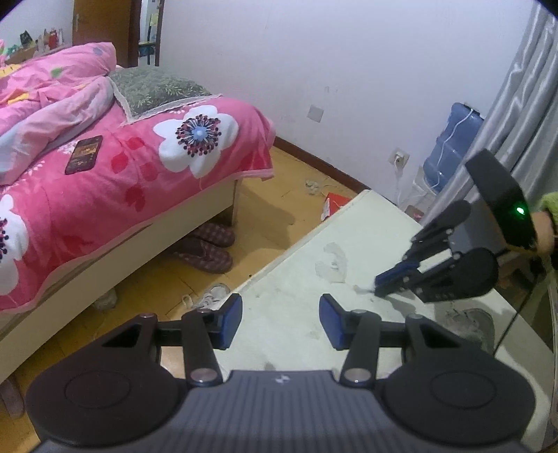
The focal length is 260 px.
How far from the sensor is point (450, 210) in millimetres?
262

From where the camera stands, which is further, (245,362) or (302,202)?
(302,202)

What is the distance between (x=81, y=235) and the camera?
1.455 ft

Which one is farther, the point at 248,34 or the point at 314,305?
the point at 248,34

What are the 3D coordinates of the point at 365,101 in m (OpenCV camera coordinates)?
(0.426, -0.696, 1.156)

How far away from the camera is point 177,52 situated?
168.1 cm

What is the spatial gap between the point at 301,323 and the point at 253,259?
2.542ft

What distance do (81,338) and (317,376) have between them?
0.953 meters

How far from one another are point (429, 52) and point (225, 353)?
132.0cm

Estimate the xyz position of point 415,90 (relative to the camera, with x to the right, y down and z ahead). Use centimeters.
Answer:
(62.7, -69.0, 95.9)

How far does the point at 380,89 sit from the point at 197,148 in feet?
3.175

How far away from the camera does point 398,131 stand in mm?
1136

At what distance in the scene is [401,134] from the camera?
113.2cm

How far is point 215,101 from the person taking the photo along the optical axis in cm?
72.1

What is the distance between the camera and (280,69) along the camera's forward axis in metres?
1.320

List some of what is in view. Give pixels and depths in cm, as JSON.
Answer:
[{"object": "yellow wooden floor", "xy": [286, 209], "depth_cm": 125.8}, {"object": "bed", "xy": [146, 167], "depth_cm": 54.1}, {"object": "flat dark phone", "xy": [84, 154], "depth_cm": 46.6}]

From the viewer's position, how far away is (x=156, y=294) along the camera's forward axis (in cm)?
82.9

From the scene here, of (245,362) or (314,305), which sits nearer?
(245,362)
